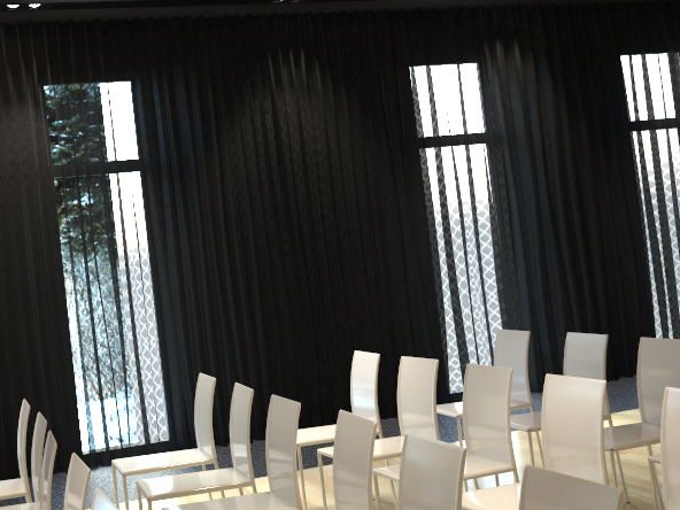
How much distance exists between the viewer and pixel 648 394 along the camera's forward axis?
5.09m

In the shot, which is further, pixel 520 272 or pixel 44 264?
pixel 520 272

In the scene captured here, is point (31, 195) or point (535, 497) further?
point (31, 195)

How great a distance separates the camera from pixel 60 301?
7.58 m

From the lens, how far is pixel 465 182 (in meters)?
9.02

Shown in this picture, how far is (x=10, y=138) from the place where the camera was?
7.58 m

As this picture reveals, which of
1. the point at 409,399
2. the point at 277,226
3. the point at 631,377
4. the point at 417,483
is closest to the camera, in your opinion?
the point at 417,483

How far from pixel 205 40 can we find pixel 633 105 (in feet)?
13.5

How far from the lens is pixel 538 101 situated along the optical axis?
926cm

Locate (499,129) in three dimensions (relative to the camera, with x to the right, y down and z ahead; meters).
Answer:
(1.40, -1.11, 9.11)

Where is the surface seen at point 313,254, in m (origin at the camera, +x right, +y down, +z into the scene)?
(-0.22, -0.01, 8.41)

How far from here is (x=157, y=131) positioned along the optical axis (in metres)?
8.01

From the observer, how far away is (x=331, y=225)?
850 centimetres

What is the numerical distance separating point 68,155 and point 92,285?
1022 millimetres

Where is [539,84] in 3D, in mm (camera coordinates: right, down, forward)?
(1808, -1557, 9413)

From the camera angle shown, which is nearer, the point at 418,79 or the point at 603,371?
the point at 603,371

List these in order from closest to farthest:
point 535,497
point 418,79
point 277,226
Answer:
point 535,497 → point 277,226 → point 418,79

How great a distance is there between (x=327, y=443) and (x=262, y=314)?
3.76 feet

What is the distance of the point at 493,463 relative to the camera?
4535mm

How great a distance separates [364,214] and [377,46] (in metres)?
1.45

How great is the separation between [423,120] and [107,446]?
12.5ft

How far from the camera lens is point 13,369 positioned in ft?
24.8

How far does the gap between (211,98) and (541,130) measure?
306 cm
